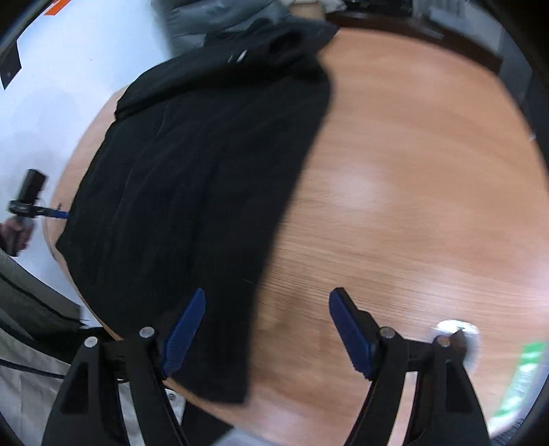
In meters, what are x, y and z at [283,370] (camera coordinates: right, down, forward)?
(0.011, 0.116, 0.152)

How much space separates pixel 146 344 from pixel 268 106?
0.265 metres

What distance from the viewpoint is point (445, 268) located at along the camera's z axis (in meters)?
0.130

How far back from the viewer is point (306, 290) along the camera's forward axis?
0.167m

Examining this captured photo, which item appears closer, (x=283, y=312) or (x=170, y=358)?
(x=170, y=358)

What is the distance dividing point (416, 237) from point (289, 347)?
0.140m

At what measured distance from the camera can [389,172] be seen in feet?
0.557

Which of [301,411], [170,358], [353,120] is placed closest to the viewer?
[170,358]

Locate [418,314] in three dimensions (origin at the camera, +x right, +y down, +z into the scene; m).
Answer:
(0.119, 0.066, 0.129)

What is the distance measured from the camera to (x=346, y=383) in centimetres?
13.2

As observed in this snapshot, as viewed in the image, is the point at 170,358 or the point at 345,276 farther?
the point at 345,276

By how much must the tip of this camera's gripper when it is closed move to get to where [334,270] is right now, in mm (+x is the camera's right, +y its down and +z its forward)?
(51, -6, 35)

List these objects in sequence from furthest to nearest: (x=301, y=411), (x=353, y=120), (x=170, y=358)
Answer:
(x=353, y=120), (x=301, y=411), (x=170, y=358)

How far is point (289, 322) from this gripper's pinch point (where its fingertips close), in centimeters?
5.3

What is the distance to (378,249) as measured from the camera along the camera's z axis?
0.156 m

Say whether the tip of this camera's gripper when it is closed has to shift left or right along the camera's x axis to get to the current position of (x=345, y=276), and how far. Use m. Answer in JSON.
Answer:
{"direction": "right", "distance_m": 0.059}

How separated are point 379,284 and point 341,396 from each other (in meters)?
0.100

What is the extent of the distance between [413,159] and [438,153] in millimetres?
34

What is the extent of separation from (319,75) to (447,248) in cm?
26.5

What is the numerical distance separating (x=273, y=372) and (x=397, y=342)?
0.127m

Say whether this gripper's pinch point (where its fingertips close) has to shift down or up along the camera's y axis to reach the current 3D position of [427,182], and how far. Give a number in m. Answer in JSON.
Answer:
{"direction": "up", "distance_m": 0.083}

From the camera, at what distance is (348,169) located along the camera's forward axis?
184mm

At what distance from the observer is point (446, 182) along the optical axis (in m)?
0.147

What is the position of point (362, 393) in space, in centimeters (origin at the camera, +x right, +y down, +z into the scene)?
(7.6, 13.3, 12.4)

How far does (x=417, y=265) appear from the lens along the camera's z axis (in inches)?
5.55

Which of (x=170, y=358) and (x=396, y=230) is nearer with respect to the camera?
(x=170, y=358)

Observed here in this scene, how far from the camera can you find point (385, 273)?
14.9cm
